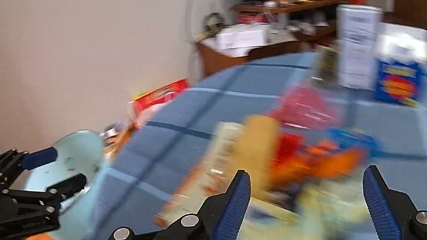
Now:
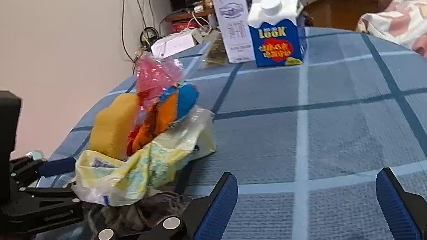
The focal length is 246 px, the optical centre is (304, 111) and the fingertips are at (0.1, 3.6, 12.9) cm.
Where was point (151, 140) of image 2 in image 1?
[307, 184]
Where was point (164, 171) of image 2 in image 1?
[349, 230]
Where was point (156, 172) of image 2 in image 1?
[342, 231]
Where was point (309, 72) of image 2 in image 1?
out of view
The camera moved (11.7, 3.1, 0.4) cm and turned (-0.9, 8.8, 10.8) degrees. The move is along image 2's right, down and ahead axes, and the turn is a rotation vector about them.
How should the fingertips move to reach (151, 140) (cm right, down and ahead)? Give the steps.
Same point in image 1: (307, 184)
Lens distortion: too large to triangulate
Depth ≈ 17.8 cm
Right of the camera ≈ -12.9 cm
Down from the camera ≈ 2.5 cm
Offset = (right, down, depth) - fingertips = (-12.9, 2.5, 17.8) - (0.1, 3.6, 12.9) = (-13.0, -1.1, 4.9) cm
Between the fingers? no
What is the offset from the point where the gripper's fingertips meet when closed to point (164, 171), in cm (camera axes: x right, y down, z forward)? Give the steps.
Same point in image 1: (349, 230)
Lens distortion: too large to triangulate
Depth ≈ 15.1 cm
Right of the camera ≈ -9.9 cm
Down from the camera ≈ 4.3 cm
Offset = (right, down, depth) - fingertips = (-9.9, 4.3, 15.1) - (0.1, 3.6, 12.9) = (-10.0, 0.7, 2.2) cm
Between the fingers? no
